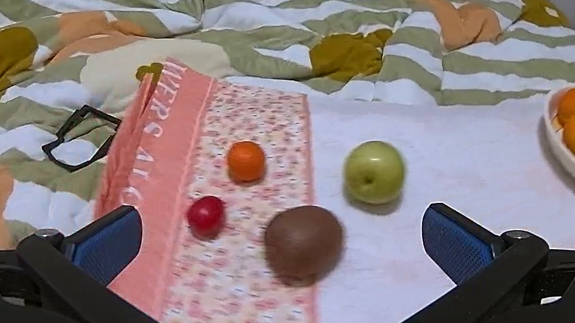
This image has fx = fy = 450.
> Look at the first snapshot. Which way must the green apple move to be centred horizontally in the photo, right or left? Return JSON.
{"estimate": "left"}
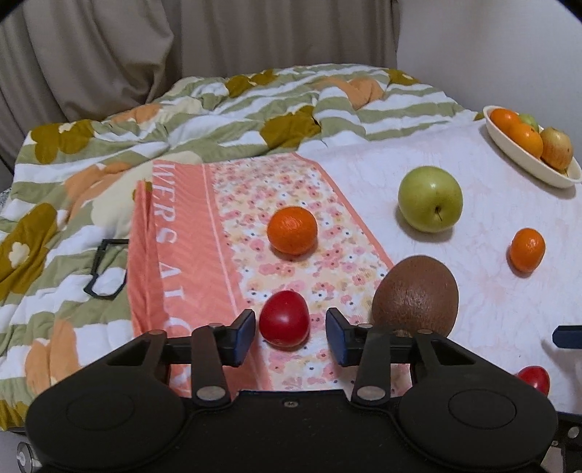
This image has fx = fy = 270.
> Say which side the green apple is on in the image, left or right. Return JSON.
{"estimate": "right"}
